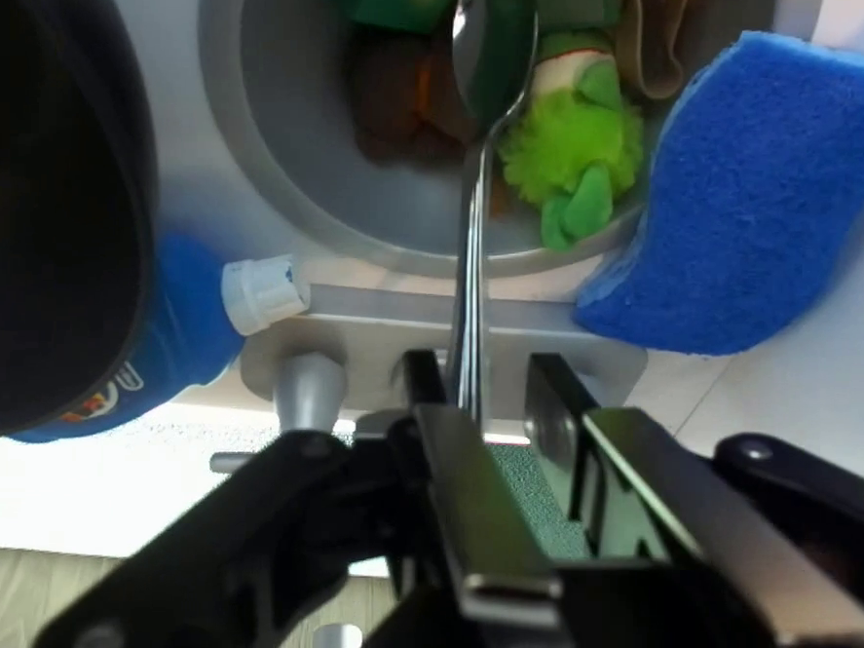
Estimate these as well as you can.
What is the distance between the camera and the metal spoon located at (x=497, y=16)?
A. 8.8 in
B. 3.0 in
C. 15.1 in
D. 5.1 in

A. 8.8 in

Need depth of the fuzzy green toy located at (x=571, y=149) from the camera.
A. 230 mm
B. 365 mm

A. 230 mm

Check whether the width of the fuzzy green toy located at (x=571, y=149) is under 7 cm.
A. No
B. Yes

B. Yes

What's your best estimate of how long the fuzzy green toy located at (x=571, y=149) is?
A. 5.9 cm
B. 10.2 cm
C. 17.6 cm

A. 5.9 cm

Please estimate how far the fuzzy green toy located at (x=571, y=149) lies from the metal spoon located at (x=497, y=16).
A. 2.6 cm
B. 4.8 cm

B. 4.8 cm

